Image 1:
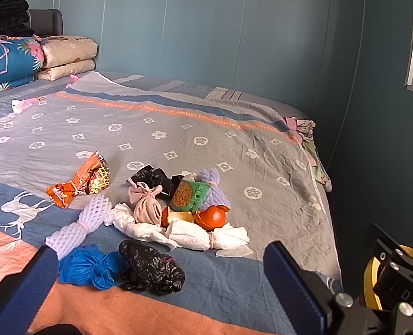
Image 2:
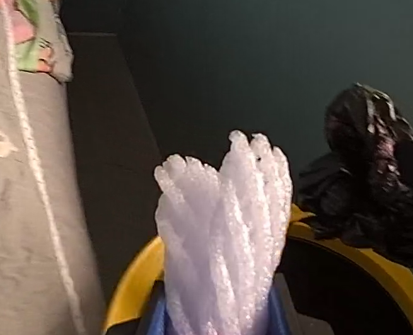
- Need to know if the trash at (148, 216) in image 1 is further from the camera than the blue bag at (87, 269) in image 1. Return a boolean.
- true
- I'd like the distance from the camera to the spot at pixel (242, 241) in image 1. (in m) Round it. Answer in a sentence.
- It's about 0.4 metres away.
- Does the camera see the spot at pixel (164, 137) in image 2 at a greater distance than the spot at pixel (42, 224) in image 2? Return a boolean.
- true
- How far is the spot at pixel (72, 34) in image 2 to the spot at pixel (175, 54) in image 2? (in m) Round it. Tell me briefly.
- Approximately 0.8 metres.
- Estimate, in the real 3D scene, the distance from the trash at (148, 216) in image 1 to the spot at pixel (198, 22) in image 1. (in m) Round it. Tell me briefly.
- Best guess: 1.7 metres.
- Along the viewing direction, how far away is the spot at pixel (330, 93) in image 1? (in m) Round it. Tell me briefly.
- Approximately 1.7 metres.
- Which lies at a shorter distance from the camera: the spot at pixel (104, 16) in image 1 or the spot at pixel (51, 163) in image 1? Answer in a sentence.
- Pretty sure it's the spot at pixel (51, 163) in image 1.
